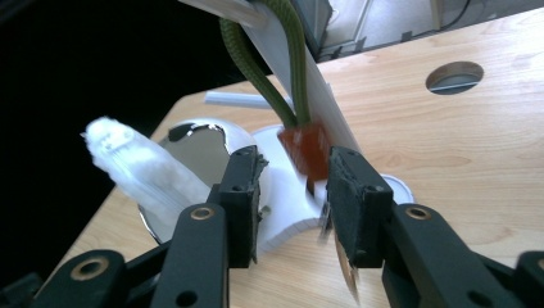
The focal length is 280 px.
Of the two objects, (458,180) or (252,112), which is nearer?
(458,180)

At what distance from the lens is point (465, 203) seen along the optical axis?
20.6 centimetres

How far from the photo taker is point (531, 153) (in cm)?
20.4

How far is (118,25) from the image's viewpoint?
1.111 m

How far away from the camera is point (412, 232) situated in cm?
6.4

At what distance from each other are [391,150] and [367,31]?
158.7 cm

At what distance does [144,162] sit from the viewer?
182mm

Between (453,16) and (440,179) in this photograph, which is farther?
(453,16)

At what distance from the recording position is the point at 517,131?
218mm

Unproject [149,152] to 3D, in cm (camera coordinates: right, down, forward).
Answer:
(-8.1, -0.1, 18.5)

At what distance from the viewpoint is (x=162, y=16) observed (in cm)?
126.6

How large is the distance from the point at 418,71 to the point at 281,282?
0.269 m

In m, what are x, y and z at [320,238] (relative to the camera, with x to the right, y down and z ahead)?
(0.044, 0.076, 0.250)

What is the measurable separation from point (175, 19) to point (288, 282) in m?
1.350

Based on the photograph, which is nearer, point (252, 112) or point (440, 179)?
point (440, 179)

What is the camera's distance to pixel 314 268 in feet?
0.772

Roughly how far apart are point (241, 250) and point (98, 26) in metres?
1.268
